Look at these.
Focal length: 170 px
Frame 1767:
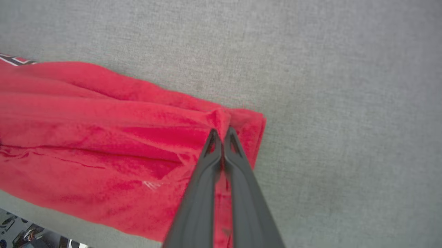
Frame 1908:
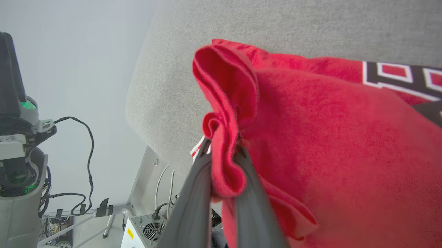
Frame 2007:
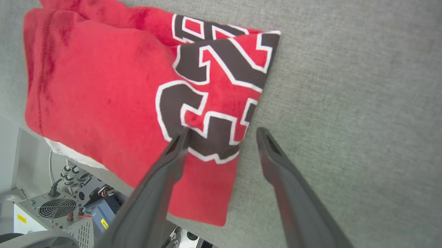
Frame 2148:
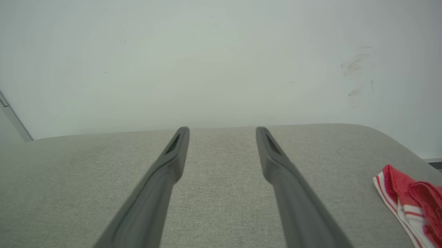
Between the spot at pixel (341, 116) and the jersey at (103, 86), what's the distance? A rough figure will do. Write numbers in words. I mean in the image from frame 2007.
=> Seventeen centimetres.
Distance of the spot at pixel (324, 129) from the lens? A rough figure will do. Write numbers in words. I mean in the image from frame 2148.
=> Forty-one centimetres.
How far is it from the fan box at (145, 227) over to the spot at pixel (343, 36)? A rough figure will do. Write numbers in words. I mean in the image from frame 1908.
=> Eighty-five centimetres.
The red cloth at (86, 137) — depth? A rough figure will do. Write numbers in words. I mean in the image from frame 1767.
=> Fifteen centimetres.
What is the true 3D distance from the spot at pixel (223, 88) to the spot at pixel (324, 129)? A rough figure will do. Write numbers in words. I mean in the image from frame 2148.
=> Thirty-four centimetres.
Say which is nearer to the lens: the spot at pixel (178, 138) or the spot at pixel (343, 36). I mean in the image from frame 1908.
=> The spot at pixel (343, 36).
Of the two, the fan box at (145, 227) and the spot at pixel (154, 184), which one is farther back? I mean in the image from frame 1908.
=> The spot at pixel (154, 184).
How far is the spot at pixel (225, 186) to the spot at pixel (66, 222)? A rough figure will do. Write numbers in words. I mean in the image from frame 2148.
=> Twenty-four centimetres.
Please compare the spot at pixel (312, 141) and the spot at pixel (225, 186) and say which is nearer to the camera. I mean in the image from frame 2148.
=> The spot at pixel (225, 186).
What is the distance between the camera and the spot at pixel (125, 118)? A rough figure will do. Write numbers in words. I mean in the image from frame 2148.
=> Sixty-nine centimetres.
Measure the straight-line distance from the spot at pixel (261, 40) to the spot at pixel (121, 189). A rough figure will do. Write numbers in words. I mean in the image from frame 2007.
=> Twenty-one centimetres.
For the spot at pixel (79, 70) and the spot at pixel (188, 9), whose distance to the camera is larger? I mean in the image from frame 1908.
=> The spot at pixel (79, 70).
